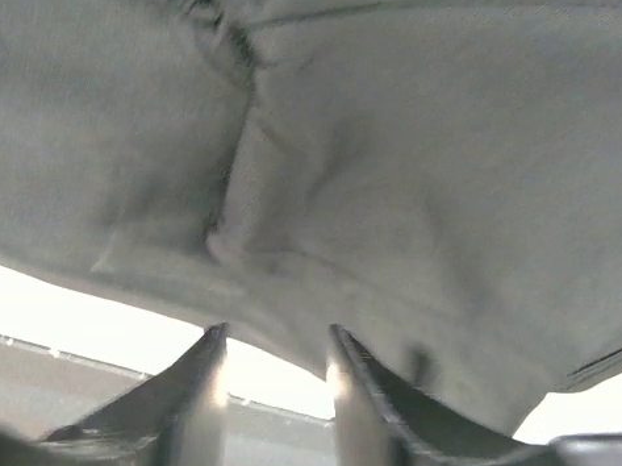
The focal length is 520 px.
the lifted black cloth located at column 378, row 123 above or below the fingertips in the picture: above
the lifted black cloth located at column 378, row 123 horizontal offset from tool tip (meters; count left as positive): -0.027
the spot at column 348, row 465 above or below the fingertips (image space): below
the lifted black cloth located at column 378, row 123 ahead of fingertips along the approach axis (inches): 1.5
